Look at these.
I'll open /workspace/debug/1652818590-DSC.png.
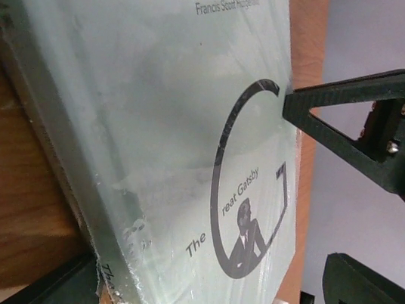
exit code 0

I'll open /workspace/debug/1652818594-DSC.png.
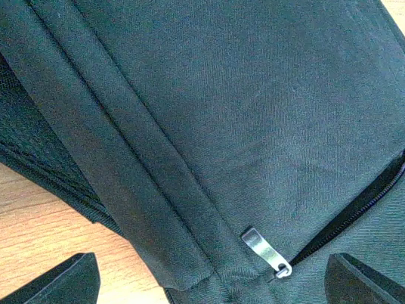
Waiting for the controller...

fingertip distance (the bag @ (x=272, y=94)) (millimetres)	94
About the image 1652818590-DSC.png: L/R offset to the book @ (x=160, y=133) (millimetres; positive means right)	-16
